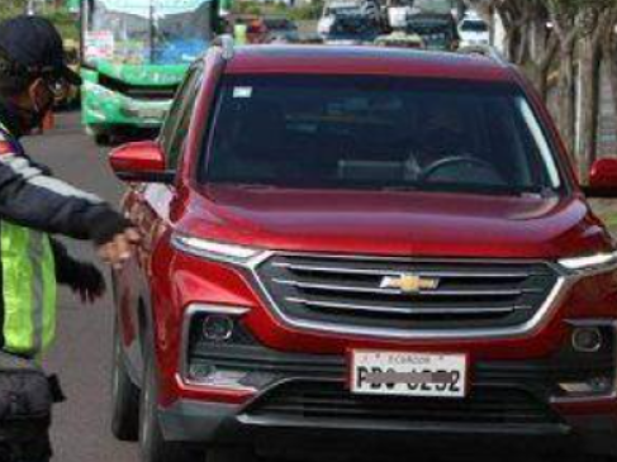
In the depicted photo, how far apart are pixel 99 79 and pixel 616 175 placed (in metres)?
38.6

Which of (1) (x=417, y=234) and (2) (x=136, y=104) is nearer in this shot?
(1) (x=417, y=234)

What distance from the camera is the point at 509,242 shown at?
10.4 meters

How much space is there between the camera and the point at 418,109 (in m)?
11.8

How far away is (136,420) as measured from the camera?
1246cm

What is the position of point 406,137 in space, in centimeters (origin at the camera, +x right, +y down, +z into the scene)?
(41, -39, 1163)

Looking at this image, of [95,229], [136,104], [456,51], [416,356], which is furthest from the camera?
[136,104]

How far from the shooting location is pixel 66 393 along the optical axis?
47.2ft

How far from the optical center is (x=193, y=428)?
1032 cm

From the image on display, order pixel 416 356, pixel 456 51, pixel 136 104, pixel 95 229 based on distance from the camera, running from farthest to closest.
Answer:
pixel 136 104 > pixel 456 51 > pixel 416 356 > pixel 95 229

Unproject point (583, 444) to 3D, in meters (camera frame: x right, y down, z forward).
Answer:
(1.03, 0.81, 10.45)

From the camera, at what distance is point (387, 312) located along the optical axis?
33.7 ft

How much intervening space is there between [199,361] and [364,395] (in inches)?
25.1

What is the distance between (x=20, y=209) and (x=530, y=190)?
17.5 feet

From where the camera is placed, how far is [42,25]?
6.80m

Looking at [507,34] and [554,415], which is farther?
[507,34]

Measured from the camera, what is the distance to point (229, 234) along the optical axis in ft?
34.2

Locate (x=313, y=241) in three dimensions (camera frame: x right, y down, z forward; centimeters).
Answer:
(2, 4, 1031)

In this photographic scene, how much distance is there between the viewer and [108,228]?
6270 mm

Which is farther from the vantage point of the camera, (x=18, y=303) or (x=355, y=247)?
(x=355, y=247)

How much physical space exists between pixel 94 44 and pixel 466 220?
132 feet

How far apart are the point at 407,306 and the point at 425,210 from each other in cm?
59

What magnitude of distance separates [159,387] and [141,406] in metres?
0.84
